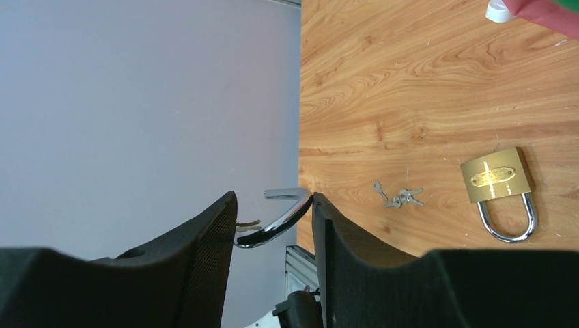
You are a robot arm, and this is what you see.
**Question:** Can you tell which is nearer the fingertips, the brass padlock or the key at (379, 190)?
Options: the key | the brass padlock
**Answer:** the brass padlock

